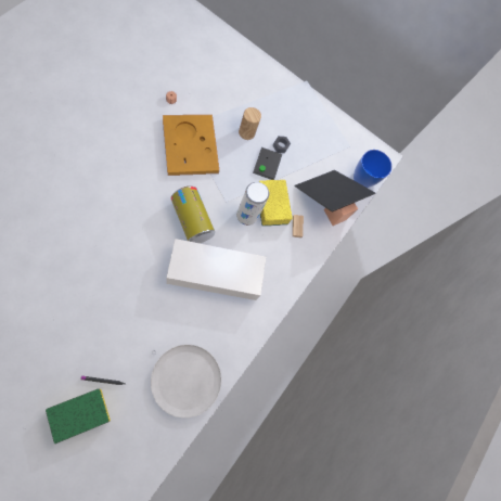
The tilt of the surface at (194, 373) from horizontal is 0°.
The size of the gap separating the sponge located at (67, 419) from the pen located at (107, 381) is 1 cm.
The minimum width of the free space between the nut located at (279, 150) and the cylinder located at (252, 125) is 5 cm.
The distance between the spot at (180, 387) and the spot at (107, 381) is 15 cm.
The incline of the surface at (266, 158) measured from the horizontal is 0°.
